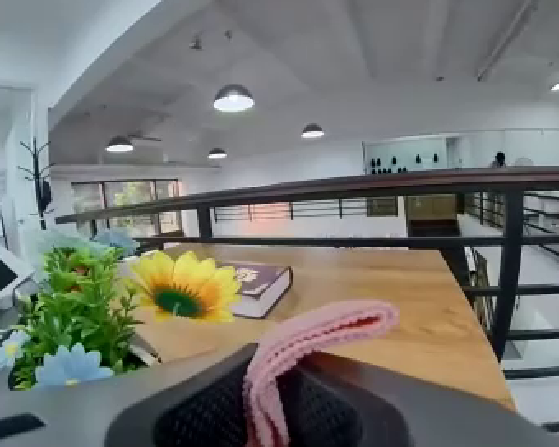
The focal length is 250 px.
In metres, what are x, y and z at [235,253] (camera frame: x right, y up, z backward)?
(-0.153, -0.107, -0.862)

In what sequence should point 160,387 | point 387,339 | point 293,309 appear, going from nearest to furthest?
point 160,387 < point 387,339 < point 293,309

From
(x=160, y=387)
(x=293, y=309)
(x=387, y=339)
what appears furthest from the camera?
(x=293, y=309)

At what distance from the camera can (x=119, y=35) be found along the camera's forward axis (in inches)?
49.31

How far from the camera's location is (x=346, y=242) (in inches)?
36.26

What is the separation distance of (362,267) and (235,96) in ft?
9.305

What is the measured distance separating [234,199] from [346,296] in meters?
0.744

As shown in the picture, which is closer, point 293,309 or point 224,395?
point 224,395

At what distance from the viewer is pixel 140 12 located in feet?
3.746

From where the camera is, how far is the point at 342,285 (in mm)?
516

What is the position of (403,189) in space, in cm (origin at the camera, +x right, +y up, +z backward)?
(41.5, 11.3, -78.4)

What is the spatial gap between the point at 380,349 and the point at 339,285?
0.732 ft

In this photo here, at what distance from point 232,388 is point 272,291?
36.1 centimetres

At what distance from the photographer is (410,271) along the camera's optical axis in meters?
0.546

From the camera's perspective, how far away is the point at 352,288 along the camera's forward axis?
1.633 feet

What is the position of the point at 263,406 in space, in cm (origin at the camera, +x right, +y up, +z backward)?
(-0.5, -7.0, -8.2)

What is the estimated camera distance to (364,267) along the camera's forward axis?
0.617 meters

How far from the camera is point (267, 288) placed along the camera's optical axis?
41.8cm

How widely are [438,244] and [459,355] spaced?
0.620 m

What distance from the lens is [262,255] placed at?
809mm

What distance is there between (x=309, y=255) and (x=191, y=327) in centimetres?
46.0
